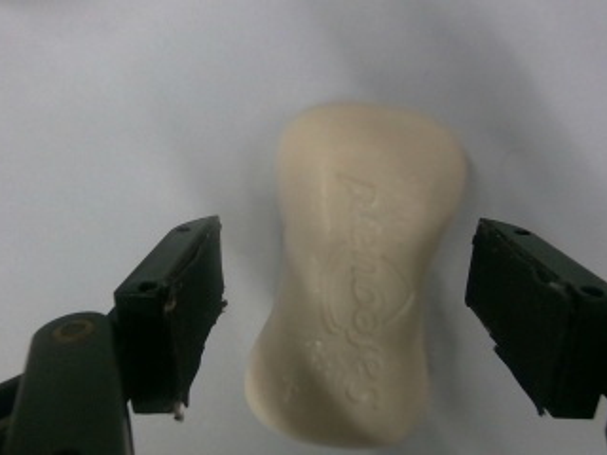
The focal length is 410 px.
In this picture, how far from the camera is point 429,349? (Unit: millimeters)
That's 140mm.
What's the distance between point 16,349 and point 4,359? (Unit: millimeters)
Straight line: 5mm.
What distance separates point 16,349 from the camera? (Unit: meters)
Somewhere near 0.138m.
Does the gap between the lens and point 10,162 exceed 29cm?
no
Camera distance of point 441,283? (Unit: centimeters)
Around 13.8cm.
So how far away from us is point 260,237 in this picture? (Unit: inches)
That's 5.3in.
